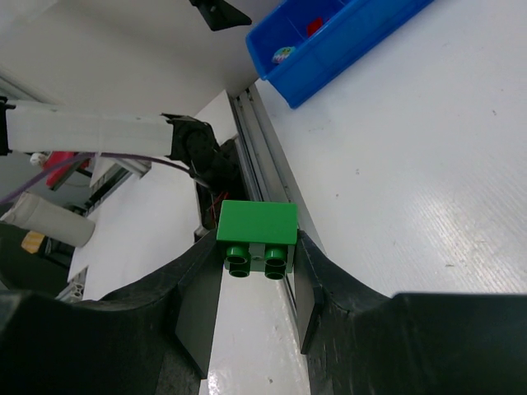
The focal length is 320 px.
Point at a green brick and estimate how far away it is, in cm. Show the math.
Location: (257, 230)
Edge pixels: (216, 237), (295, 241)
Apparent size = sqrt((295 - 216)**2 + (241 - 237)**2) = 79 px
Real size ~ 3.1 cm
Distance = focal length * real size / apparent size = 320 * 3.1 / 79 = 12.6 cm
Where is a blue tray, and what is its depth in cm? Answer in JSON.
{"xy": [356, 25], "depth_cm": 48.9}
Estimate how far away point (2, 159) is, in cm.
226.3
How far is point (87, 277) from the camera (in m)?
0.763
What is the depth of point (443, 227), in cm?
32.2
